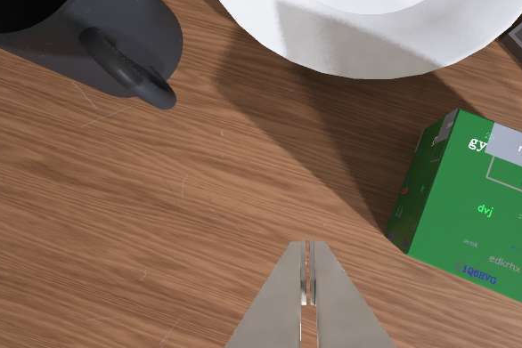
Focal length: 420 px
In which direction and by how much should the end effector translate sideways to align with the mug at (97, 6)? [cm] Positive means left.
9.3
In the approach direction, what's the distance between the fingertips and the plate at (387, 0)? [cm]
17.0
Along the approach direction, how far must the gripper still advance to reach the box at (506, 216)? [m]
0.052
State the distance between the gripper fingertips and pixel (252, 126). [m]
0.155
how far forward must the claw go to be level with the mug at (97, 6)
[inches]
2.9
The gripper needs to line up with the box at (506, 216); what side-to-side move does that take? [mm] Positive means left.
-88
